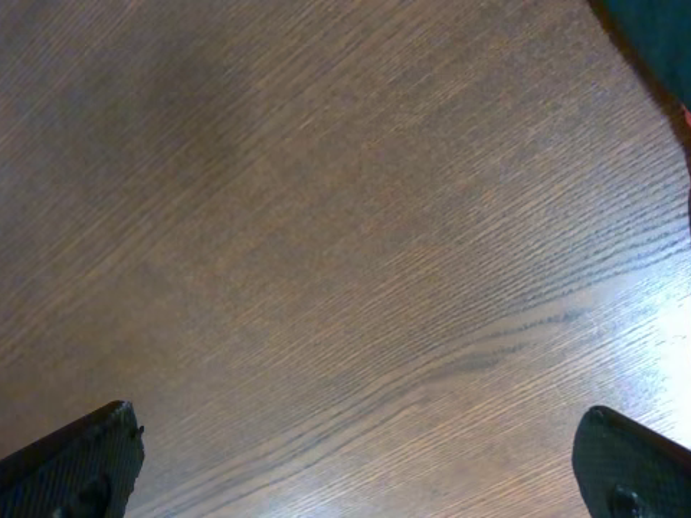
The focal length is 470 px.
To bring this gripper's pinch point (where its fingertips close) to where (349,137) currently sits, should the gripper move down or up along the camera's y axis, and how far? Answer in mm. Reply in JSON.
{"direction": "up", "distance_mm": 99}

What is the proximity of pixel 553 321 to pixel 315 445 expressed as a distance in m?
0.161

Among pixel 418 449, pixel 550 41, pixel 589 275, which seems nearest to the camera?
pixel 550 41

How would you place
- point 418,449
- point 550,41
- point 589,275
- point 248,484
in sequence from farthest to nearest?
point 248,484 > point 418,449 > point 589,275 > point 550,41

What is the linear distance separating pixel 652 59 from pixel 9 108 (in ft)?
1.148

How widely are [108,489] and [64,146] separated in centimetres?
25.6

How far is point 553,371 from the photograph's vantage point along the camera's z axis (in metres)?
0.255

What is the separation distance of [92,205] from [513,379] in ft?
0.880

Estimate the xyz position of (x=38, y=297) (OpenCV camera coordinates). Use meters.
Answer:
(-0.200, 0.025, 0.307)

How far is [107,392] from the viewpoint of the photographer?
313 millimetres

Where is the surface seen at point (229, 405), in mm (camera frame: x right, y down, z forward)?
(-73, 93, 297)

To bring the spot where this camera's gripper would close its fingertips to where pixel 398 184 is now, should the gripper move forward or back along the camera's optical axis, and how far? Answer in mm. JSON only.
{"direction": "forward", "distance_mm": 154}

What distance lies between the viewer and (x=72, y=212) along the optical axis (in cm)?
28.9

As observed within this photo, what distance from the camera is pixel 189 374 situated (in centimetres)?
29.8

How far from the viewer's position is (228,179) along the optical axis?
0.872 ft

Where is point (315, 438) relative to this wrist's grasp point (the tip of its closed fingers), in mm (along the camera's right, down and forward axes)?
(-20, 77, 197)

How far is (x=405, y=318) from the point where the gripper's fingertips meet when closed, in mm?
173

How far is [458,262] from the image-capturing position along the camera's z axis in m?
0.252

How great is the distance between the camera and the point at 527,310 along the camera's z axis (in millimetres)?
251

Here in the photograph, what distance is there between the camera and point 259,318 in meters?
0.281

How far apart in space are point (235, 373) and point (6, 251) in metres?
0.169

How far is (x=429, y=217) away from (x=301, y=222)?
0.071m

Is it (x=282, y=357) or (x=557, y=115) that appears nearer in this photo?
(x=557, y=115)

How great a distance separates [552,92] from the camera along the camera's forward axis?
0.226 metres

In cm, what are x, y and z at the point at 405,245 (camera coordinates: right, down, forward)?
(3.3, -0.7, 25.5)

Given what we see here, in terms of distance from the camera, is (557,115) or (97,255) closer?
(557,115)

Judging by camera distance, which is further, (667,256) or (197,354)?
(197,354)
